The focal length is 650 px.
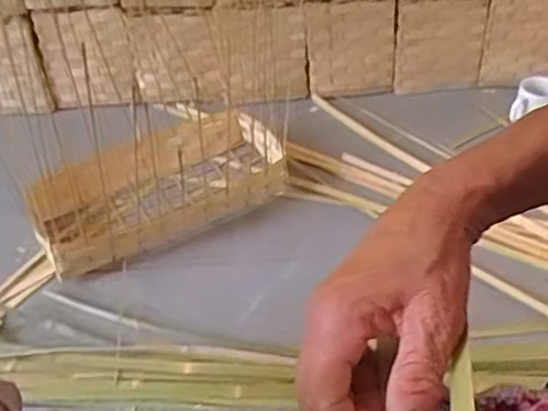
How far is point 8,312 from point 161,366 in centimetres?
28.6

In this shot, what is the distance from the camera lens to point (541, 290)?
0.995 m

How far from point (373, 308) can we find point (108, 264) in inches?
32.72

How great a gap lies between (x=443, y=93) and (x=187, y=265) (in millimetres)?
693

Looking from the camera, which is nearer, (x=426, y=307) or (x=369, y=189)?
(x=426, y=307)

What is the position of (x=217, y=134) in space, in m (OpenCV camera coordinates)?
(-0.111, -0.140, 1.305)

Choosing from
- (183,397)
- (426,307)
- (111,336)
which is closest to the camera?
(426,307)

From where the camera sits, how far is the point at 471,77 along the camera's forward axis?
1382 millimetres

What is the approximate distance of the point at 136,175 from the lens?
1.299 meters

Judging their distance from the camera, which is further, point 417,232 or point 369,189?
point 369,189

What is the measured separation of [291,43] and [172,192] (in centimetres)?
40.1

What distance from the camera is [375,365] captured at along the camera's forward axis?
350 millimetres

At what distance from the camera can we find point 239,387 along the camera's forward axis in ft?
2.832

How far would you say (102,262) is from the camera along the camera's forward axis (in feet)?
3.495

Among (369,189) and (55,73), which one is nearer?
(369,189)

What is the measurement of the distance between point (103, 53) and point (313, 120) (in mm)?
473

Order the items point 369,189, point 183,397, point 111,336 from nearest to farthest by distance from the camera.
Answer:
point 183,397
point 111,336
point 369,189

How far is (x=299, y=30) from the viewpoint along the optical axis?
52.64 inches

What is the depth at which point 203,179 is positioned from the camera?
126.6 centimetres

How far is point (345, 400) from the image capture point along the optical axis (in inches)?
12.17

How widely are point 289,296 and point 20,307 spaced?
41.2 centimetres

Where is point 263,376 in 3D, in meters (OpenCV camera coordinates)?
(-0.015, 0.231, 0.879)

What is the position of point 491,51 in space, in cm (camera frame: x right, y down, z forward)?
(45.2, -32.1, 134.7)
